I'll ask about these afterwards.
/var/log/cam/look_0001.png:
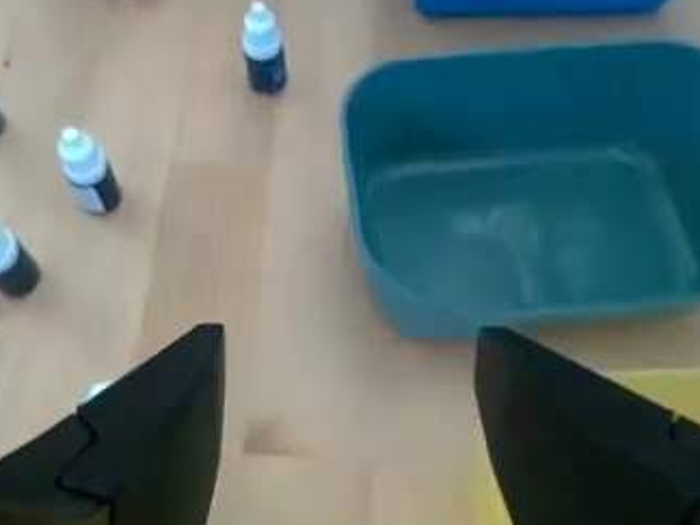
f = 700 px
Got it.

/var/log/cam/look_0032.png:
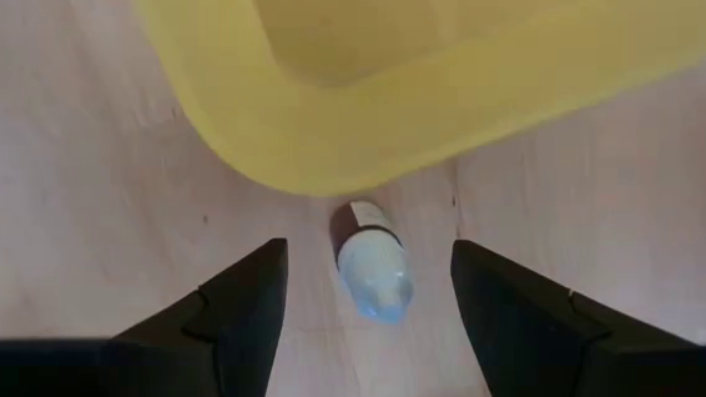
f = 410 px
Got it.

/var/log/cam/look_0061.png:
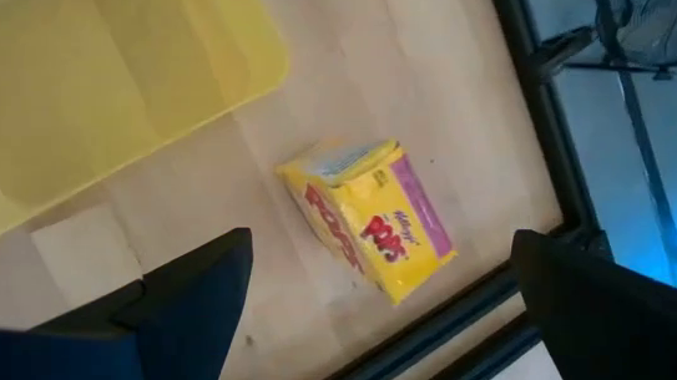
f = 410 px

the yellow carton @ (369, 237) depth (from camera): 7 inches
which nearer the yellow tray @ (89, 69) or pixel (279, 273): The yellow tray @ (89, 69)
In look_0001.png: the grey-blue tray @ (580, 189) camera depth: 13 inches
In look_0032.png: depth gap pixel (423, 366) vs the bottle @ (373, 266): 2 inches
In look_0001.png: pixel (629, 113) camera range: 12 inches
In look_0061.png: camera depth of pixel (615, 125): 60 inches
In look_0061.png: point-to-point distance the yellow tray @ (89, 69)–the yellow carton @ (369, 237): 8 inches
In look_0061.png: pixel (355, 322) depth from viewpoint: 13 inches
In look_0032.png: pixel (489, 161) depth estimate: 5 inches
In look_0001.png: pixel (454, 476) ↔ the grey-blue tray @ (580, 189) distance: 5 inches
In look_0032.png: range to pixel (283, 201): 5 inches
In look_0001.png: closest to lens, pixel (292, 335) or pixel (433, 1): Pixel (292, 335)
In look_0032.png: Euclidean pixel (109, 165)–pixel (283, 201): 2 inches
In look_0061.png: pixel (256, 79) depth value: 11 inches
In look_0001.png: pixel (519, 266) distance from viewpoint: 12 inches
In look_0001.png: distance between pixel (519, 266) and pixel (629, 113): 3 inches
